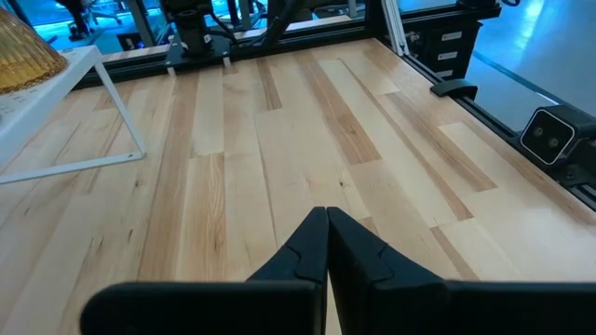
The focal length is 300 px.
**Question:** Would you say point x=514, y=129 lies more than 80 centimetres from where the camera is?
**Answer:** no

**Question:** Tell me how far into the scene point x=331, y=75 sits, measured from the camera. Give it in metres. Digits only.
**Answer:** 0.541

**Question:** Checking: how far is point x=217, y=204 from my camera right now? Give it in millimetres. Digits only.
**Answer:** 327

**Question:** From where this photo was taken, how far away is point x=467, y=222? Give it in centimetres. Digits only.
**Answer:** 27.7

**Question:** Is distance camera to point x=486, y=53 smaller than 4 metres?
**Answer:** yes

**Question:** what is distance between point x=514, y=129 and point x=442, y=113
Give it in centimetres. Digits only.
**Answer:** 8.7

